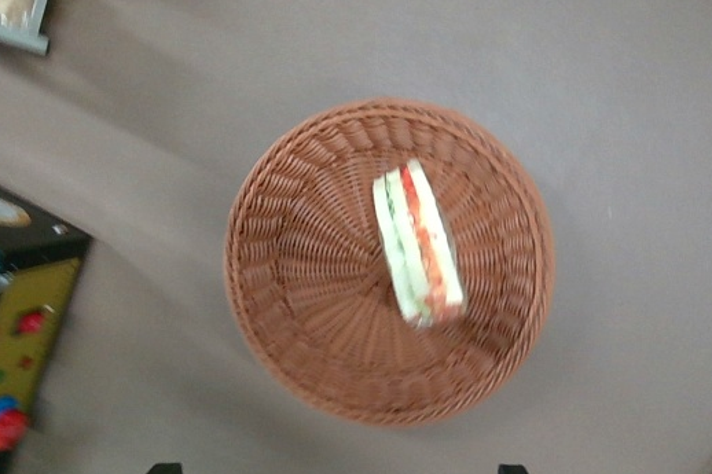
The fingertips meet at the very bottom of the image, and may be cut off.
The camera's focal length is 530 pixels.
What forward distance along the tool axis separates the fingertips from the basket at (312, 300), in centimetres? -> About 36.6 centimetres
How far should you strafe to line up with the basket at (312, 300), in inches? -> Left 2.2 inches
